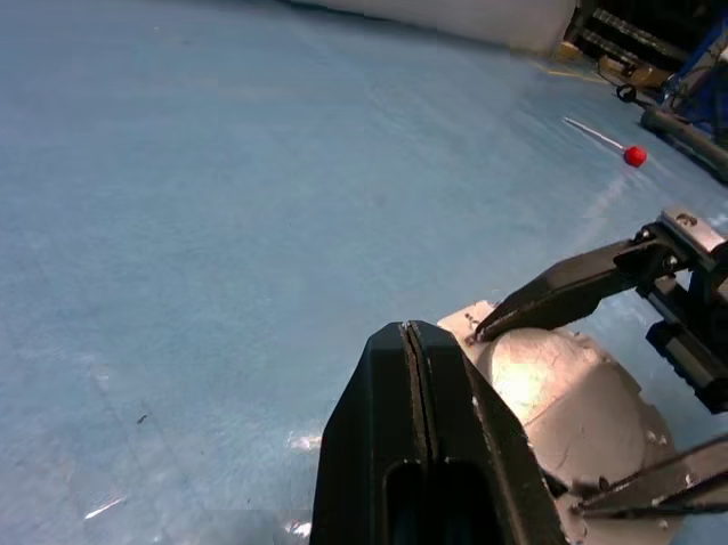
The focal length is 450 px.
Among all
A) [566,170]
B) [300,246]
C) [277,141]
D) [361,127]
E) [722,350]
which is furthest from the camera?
[566,170]

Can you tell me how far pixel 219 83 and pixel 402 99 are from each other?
0.202 meters

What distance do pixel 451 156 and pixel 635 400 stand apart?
0.298m

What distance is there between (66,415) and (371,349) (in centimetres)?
10.5

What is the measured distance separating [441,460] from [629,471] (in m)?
0.090

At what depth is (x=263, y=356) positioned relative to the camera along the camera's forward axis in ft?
0.578

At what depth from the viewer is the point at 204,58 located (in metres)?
0.329

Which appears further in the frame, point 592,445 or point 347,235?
point 347,235

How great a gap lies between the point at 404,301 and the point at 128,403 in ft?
0.456

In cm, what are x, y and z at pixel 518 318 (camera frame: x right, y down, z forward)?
(5.3, 1.6, 15.1)

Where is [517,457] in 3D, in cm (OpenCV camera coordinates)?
(2.2, 2.7, 6.4)

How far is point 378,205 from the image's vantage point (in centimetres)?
29.4

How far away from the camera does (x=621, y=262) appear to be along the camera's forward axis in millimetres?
162

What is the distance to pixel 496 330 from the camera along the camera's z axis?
0.152 m

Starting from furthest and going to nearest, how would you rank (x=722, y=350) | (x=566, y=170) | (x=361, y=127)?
(x=566, y=170) → (x=361, y=127) → (x=722, y=350)

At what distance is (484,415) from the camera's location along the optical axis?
0.068 metres

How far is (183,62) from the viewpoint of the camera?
310mm

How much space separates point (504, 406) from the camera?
0.236ft

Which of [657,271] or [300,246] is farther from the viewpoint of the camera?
[300,246]

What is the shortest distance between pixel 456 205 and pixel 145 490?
276mm

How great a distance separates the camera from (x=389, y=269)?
252 millimetres

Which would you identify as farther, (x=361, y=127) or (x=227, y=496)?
(x=361, y=127)

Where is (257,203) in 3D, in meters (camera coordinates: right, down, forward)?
(-0.056, -0.036, 0.237)
